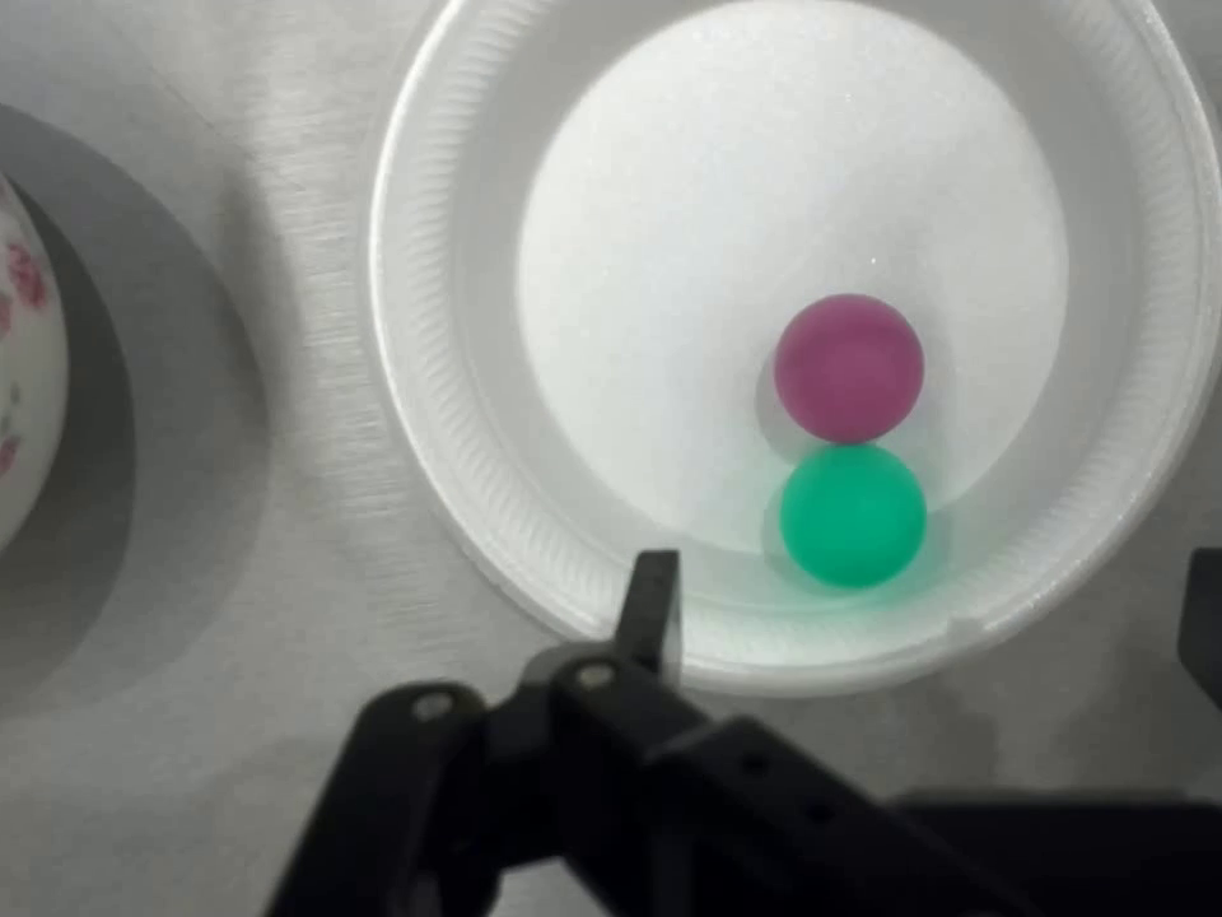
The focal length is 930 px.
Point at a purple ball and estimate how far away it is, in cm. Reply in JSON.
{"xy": [848, 371], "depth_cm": 22.7}
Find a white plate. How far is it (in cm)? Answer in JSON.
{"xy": [672, 167], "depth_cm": 25.6}
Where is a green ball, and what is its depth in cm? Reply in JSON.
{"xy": [853, 498], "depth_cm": 24.3}
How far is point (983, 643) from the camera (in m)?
0.263
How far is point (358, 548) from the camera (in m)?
0.280
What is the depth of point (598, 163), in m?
0.256
